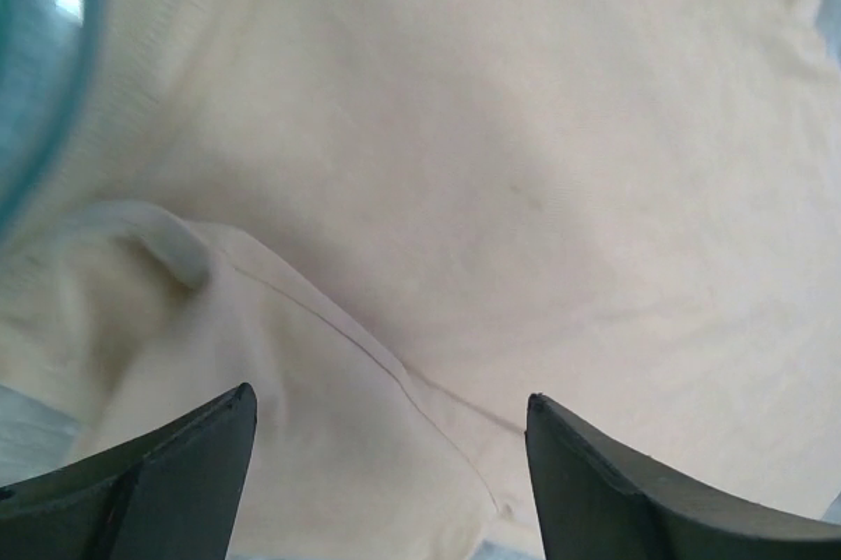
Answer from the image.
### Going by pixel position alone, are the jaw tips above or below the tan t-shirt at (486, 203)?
below

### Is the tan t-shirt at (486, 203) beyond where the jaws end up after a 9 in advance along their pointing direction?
no

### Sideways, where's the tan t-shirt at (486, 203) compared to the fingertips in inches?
right: 1.5

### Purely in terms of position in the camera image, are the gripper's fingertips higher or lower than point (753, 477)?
higher

